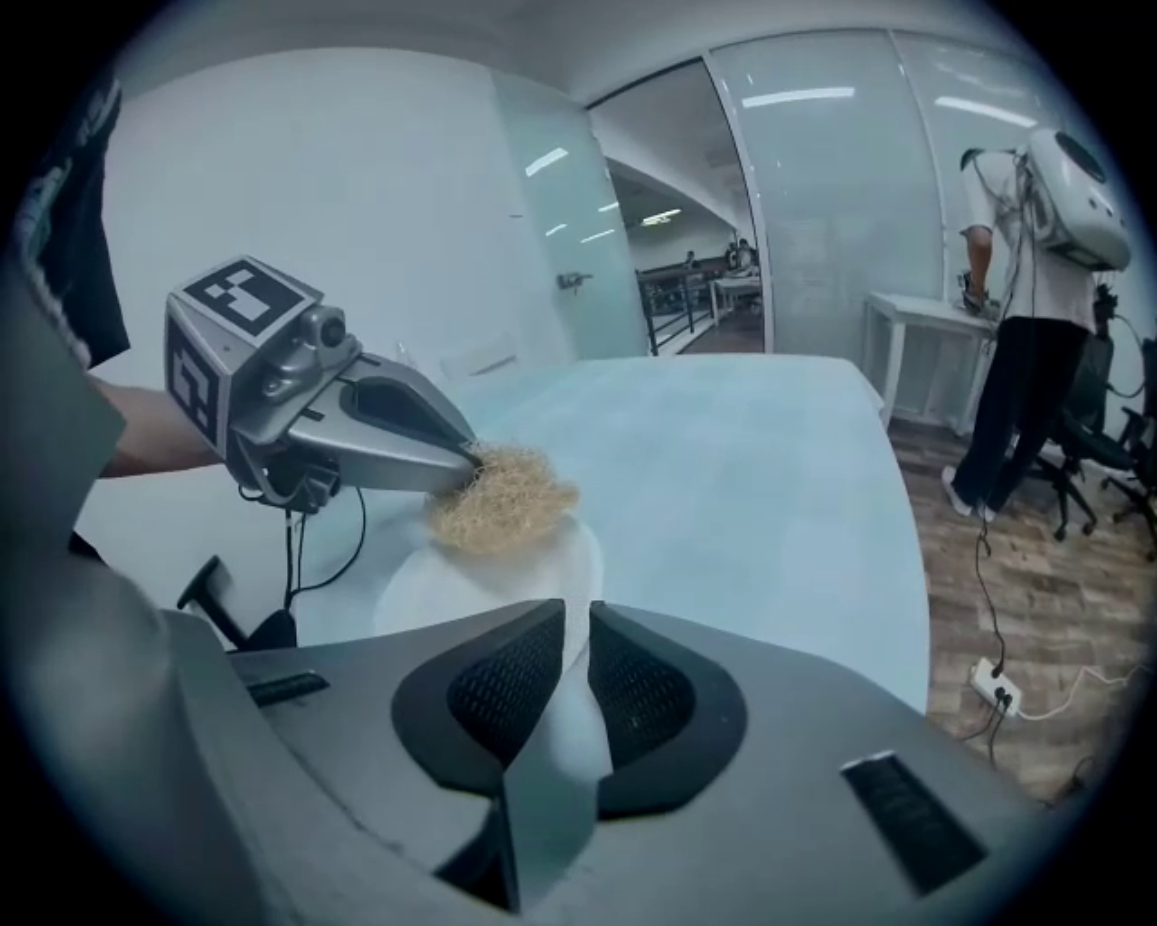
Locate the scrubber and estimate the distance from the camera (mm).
(501, 500), 135 mm

